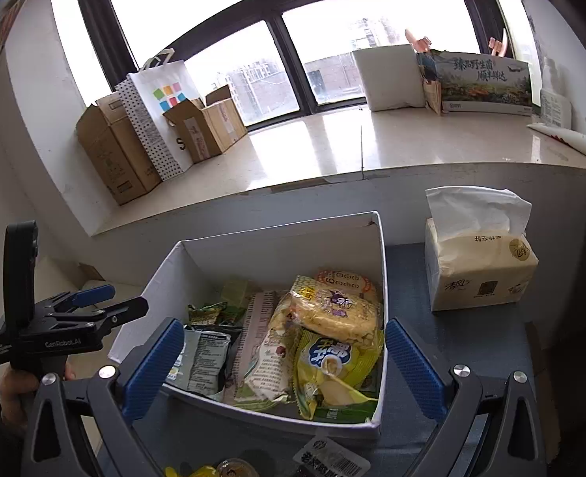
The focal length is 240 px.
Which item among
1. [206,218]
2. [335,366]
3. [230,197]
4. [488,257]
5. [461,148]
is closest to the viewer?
[335,366]

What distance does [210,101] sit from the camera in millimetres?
791

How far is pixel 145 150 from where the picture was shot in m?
0.67

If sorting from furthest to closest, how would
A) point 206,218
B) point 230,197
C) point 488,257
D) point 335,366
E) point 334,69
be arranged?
1. point 334,69
2. point 206,218
3. point 230,197
4. point 488,257
5. point 335,366

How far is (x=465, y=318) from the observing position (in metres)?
0.23

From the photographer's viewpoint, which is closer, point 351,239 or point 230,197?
point 351,239

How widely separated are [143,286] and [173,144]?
509mm

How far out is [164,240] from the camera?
527mm

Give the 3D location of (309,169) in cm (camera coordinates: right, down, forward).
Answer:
(2.7, -10.7, 36.9)

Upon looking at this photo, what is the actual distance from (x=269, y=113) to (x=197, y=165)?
34.7cm

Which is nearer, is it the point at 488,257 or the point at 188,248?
the point at 488,257

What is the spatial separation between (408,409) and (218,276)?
1.065 ft

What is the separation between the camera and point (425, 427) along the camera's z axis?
155mm

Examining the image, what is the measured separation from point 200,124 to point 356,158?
527 millimetres

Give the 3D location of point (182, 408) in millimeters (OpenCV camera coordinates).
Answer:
(-147, 228, 242)

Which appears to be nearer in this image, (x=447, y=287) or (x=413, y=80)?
(x=447, y=287)

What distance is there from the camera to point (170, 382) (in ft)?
0.71

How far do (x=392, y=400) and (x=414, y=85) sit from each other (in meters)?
0.66

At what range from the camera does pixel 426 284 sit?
287 millimetres

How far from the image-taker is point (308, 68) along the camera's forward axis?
689 mm

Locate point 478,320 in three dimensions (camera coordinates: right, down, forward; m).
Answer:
(0.225, 0.094, 0.217)

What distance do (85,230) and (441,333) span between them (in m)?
1.02

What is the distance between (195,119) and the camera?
0.63 m
